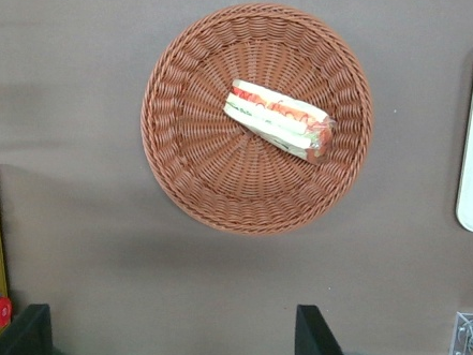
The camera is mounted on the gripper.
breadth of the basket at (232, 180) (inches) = 11.4
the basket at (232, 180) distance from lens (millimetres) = 586
